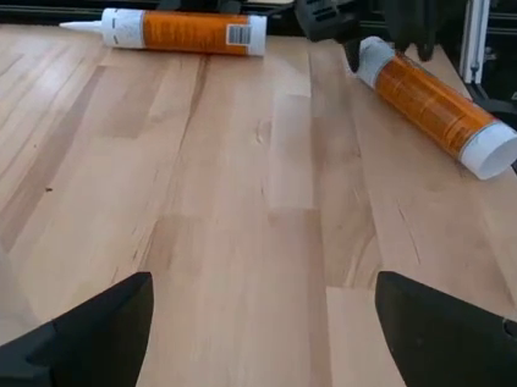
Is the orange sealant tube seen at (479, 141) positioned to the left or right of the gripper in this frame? right
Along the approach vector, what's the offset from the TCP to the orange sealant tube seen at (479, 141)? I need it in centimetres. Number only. 26.5
